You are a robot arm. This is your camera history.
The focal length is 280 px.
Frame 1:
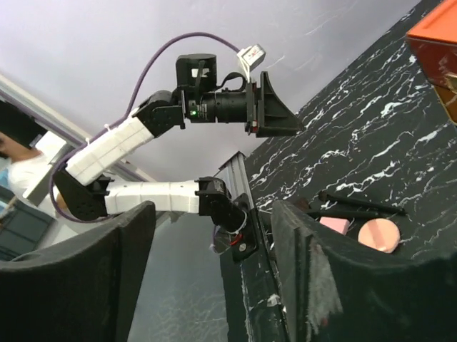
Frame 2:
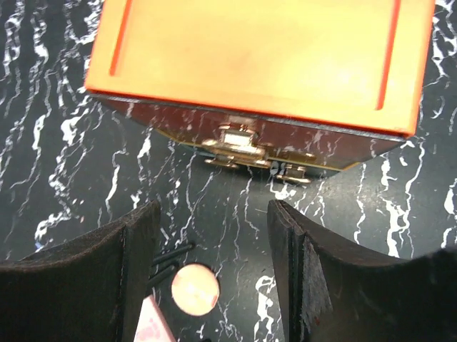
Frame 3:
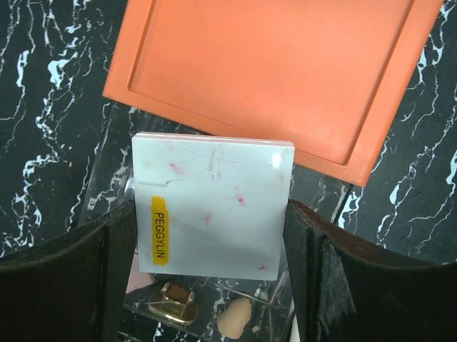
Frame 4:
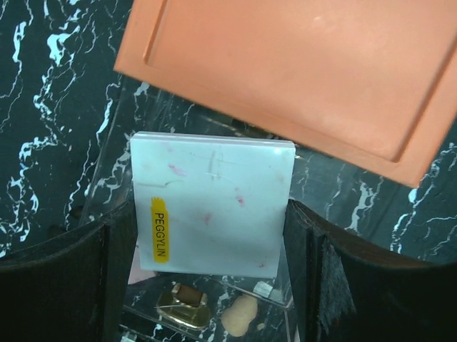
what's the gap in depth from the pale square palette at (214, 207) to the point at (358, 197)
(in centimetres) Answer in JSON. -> {"estimate_cm": 21.9}
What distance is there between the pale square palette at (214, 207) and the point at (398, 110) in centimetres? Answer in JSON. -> {"estimate_cm": 10.0}
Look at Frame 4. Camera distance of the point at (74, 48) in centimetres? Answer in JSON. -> {"estimate_cm": 36.1}
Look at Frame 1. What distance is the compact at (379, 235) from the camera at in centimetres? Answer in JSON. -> {"estimate_cm": 40.8}
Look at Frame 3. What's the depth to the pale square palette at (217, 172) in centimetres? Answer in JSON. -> {"estimate_cm": 13.3}
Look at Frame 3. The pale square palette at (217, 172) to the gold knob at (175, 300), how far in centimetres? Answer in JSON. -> {"estimate_cm": 13.2}
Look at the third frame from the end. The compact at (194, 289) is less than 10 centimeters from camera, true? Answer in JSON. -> {"estimate": false}
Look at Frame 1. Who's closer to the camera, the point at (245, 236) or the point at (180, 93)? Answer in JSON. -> {"estimate": "point at (180, 93)"}
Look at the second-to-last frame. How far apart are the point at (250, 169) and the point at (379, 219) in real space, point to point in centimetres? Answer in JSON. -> {"estimate_cm": 31.5}
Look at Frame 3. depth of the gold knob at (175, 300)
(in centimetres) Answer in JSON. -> {"estimate_cm": 21.4}
